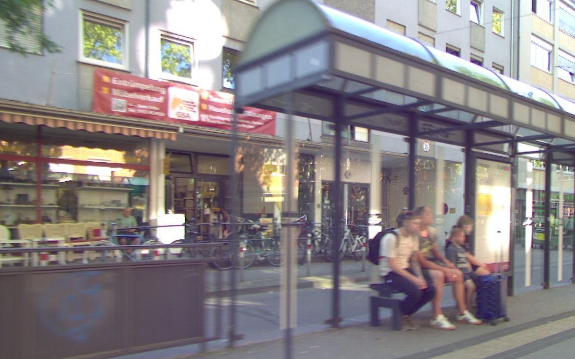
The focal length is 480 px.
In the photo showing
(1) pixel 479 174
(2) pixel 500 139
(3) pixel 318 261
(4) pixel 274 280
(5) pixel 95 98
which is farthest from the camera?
(3) pixel 318 261

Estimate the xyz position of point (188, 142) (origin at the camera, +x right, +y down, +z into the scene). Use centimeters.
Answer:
(-302, -106, 1517)

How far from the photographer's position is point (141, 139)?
14.5 m

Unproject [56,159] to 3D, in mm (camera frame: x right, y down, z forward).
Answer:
(-5629, -461, 12294)

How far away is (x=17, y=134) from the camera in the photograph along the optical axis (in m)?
14.0

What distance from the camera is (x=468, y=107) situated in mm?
4631

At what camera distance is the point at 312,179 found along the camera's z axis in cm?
1705

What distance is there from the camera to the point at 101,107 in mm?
11668

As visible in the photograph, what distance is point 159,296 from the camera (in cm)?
826

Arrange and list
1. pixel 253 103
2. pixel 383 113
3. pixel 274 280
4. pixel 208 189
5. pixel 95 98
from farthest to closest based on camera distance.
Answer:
pixel 208 189 > pixel 95 98 > pixel 274 280 > pixel 383 113 > pixel 253 103

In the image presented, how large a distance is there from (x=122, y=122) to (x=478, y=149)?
8.28 metres

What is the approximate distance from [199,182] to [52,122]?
29.2 feet

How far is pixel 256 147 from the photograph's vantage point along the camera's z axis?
1607cm

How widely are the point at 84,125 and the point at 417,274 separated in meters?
8.78

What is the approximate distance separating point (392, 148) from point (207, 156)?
7.39m

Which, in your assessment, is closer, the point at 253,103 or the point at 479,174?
the point at 253,103

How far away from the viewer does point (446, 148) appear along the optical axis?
665 centimetres

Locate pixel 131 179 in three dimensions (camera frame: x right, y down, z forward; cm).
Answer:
(-437, 1, 1398)

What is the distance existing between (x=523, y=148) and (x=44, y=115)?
31.3ft

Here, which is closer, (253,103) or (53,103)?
(253,103)

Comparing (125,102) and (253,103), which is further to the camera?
(125,102)

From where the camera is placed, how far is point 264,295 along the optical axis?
8.67 meters

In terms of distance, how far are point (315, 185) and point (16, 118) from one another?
939 centimetres
